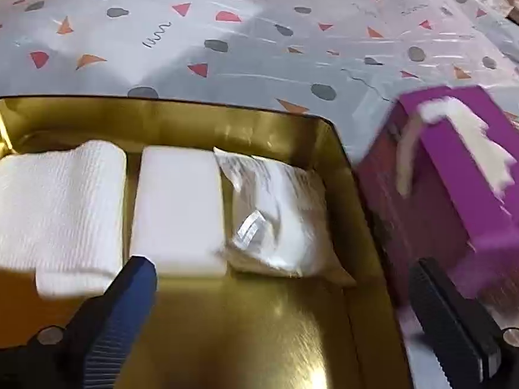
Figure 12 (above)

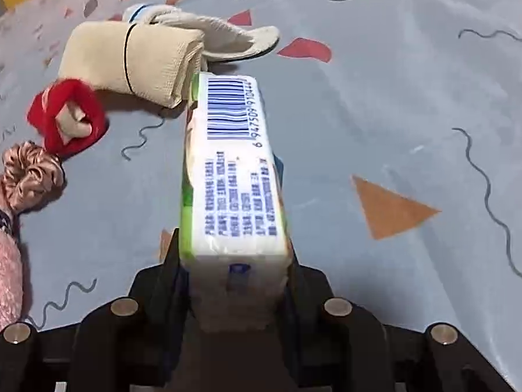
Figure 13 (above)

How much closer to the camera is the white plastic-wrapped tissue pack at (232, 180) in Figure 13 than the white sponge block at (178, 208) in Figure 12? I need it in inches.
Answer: 5.4 in
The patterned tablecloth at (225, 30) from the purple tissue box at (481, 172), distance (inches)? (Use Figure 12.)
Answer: 16.0 in
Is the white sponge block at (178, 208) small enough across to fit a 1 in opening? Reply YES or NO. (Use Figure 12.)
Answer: NO
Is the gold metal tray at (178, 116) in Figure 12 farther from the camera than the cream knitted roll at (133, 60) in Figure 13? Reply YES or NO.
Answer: YES
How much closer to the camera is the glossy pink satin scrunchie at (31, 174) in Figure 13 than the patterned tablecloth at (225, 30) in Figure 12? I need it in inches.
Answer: 10.6 in
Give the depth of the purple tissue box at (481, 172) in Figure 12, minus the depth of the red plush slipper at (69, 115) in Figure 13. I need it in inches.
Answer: -2.3 in
